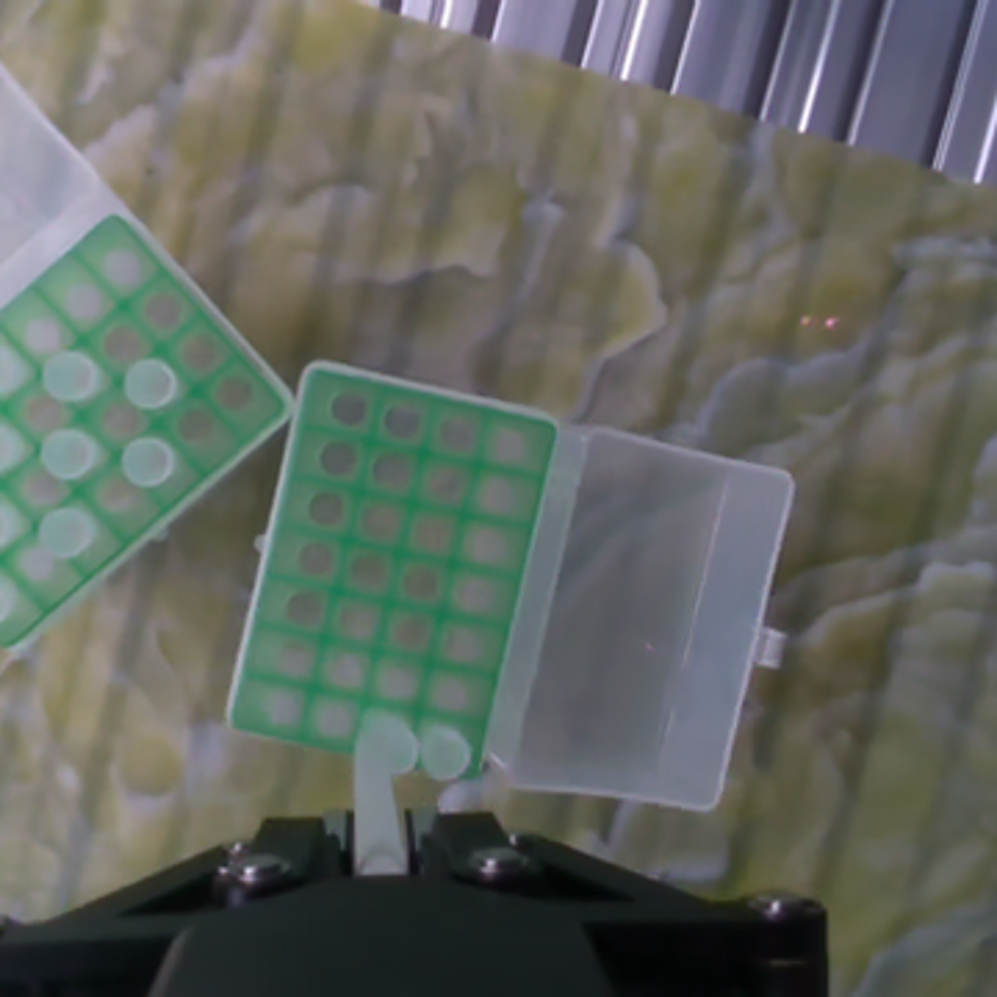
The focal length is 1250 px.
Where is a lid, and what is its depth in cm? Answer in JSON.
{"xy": [643, 638], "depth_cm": 52.2}
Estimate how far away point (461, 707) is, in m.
0.410
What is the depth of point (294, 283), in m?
0.536
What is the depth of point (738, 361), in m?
0.544
